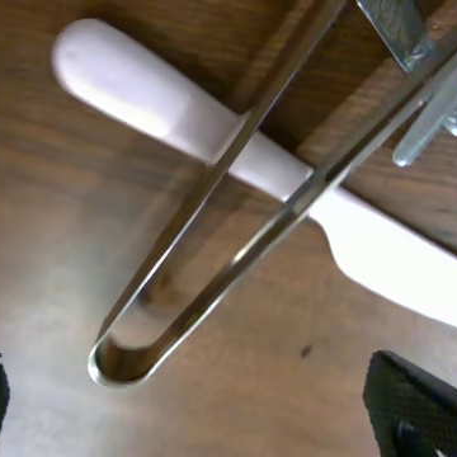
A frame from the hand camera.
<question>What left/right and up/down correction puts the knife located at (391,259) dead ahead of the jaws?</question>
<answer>Just 6.4 centimetres right and 0.7 centimetres up.</answer>
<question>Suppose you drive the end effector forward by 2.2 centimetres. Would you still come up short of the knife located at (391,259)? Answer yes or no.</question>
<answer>Yes</answer>
